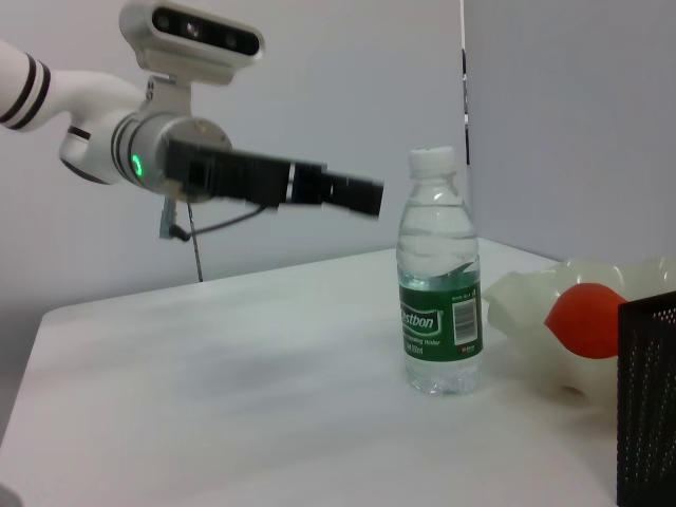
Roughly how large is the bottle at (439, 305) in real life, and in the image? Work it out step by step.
Real size ≈ 17.8 cm
Edge pixels: (434, 149), (443, 393)
Size in the image = √((443 - 434)² + (393 - 149)²) = 244 px
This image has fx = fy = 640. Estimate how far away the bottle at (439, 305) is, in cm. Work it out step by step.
Depth = focal length × real size / size in the image = 640 × 17.8 / 244 = 46.7 cm
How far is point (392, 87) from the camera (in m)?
0.904
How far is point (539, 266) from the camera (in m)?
0.785
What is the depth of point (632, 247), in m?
0.685
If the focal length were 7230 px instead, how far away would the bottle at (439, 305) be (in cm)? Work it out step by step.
Depth = focal length × real size / size in the image = 7230 × 17.8 / 244 = 527.4 cm
